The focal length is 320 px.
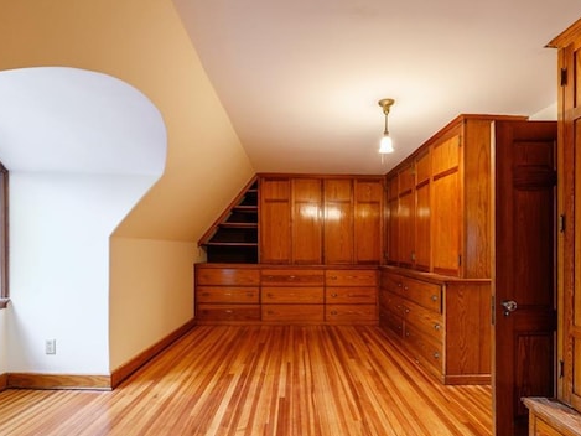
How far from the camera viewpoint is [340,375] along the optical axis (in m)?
2.81

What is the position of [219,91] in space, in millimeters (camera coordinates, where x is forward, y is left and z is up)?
(2344, 493, 885)

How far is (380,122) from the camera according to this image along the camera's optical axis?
2.87 meters

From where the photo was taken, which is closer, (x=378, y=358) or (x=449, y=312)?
(x=449, y=312)

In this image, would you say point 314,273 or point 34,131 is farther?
point 314,273

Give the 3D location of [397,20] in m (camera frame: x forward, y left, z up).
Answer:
(1.60, -0.52, 0.95)

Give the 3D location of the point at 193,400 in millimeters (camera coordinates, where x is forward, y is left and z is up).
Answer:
(2379, 718, -1367)

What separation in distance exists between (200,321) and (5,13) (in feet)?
13.5

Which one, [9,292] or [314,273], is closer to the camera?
[9,292]

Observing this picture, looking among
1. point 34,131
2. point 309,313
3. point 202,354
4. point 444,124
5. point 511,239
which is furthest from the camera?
point 309,313

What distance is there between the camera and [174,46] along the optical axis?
69.9 inches

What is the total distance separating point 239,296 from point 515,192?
376 cm

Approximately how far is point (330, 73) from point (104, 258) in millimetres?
2244

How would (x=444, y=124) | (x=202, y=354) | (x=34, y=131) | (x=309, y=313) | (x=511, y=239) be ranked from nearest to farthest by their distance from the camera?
(x=511, y=239) → (x=34, y=131) → (x=444, y=124) → (x=202, y=354) → (x=309, y=313)

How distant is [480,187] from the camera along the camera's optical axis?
2699mm

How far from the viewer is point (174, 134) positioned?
240cm

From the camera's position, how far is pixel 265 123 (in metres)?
2.95

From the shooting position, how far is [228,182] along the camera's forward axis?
13.8 feet

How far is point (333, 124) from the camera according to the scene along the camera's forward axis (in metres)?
2.95

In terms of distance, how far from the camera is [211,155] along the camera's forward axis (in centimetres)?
313

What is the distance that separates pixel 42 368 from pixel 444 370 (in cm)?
329

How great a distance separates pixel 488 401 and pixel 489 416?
0.77 feet

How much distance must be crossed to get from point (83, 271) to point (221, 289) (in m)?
2.25
